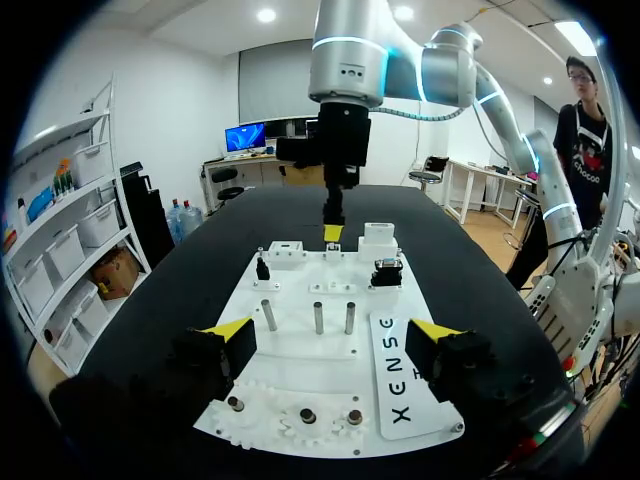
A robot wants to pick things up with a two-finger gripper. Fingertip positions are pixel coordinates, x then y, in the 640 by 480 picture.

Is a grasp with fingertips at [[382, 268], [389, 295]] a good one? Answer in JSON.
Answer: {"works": true}

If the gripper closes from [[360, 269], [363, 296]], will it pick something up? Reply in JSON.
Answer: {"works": false, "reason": "slips"}

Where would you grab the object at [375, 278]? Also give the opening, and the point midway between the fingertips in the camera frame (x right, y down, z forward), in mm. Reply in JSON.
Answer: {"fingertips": [[356, 277], [414, 283]], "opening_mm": 76, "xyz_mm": [72, 46, 260]}

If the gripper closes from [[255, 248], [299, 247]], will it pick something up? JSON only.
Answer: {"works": false, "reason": "slips"}

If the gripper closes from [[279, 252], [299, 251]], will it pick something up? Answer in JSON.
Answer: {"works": false, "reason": "too_narrow"}

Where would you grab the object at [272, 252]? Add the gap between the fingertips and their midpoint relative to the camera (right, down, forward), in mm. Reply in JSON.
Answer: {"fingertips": [[265, 254], [312, 256]], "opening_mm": 81, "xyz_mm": [-68, 18, 338]}

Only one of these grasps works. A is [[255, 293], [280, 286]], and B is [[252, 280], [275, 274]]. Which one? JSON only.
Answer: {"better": "B", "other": "misses"}

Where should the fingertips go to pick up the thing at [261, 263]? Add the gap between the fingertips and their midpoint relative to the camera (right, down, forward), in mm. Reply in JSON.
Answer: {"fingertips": [[249, 280], [280, 278]], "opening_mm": 43, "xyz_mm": [-87, 47, 268]}

